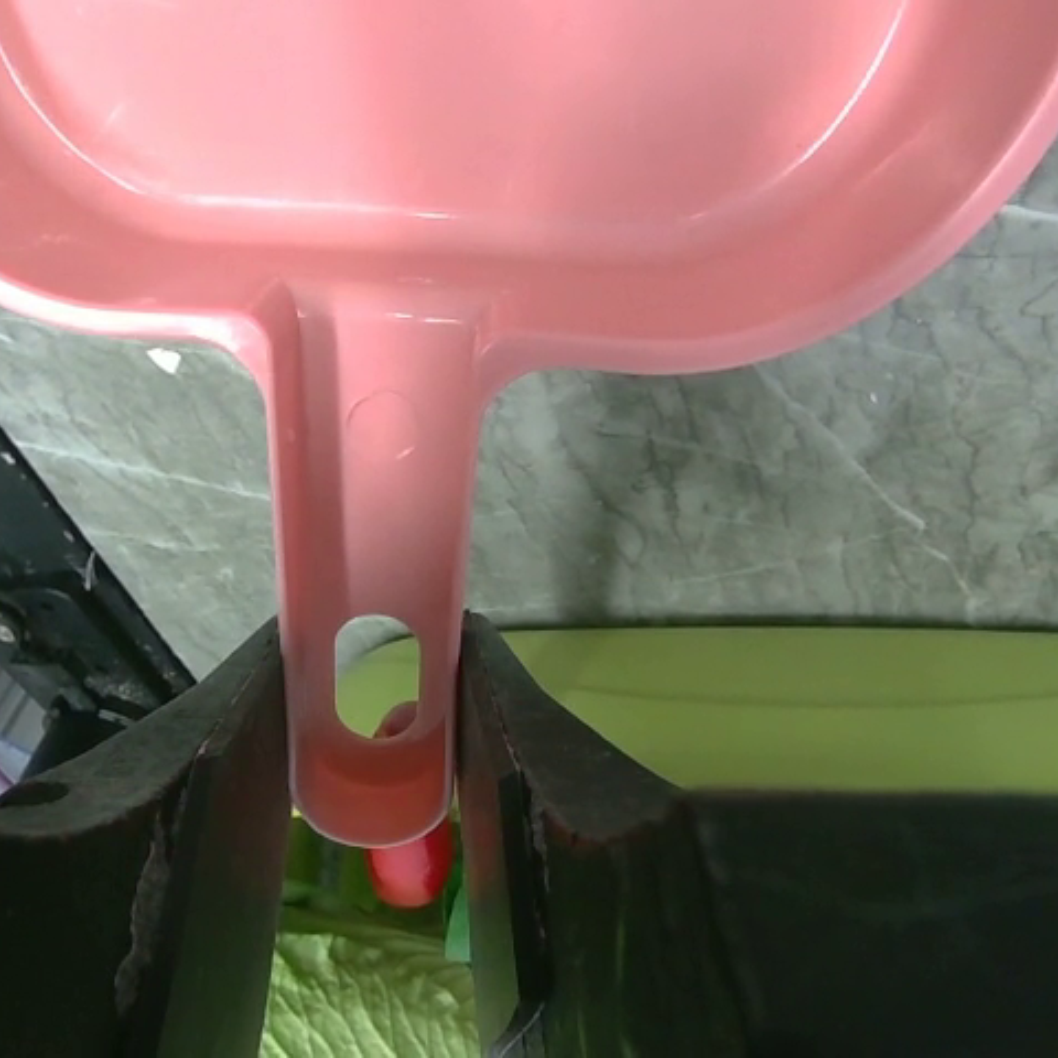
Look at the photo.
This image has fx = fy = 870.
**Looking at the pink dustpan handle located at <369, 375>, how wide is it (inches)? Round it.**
approximately 1 inch

